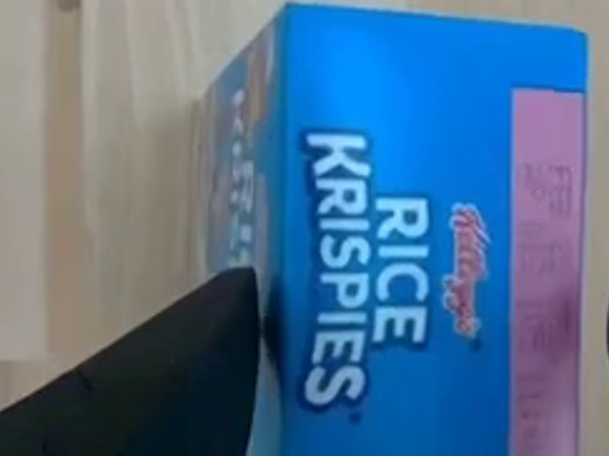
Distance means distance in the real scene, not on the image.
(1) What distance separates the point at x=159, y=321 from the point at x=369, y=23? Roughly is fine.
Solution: 5 centimeters
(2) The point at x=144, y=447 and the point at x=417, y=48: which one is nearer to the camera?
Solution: The point at x=144, y=447
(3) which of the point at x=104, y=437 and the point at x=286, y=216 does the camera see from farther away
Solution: The point at x=286, y=216
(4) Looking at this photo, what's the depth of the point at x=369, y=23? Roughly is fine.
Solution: 10 centimeters
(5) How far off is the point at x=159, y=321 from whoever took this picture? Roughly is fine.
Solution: 9 centimeters
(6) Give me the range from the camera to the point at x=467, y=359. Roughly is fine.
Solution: 11 centimeters
